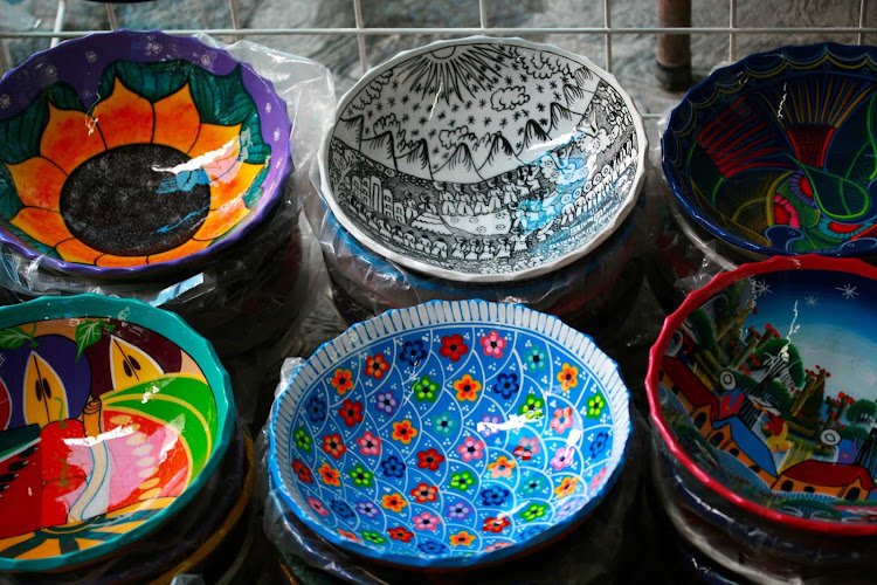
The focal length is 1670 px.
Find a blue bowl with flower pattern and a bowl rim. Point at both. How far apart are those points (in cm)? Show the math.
Blue bowl with flower pattern: pixel (448, 434), depth ≈ 75.9 cm
Bowl rim: pixel (457, 317), depth ≈ 74.8 cm
Difference in the image plane ≈ 5.3 cm
Depth difference = 75.9 - 74.8 = 1.1 cm
Distance = sqrt(difference in the image plane^2 + depth difference^2) = sqrt(5.3^2 + 1.1^2) = 5.4 cm
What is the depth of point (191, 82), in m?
0.88
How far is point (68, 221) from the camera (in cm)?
84.7
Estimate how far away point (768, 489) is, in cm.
72.7
